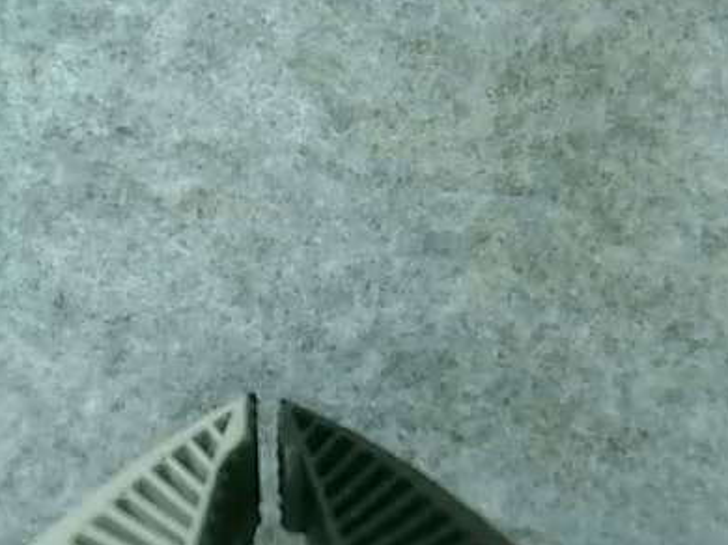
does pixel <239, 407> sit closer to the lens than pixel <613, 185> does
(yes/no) yes
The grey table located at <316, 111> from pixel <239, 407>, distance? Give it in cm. 6.0 cm
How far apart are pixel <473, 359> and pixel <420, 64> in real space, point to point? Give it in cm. 5.7 cm
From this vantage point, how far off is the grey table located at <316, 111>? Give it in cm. 15.7 cm
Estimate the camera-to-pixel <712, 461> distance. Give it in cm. 16.6 cm
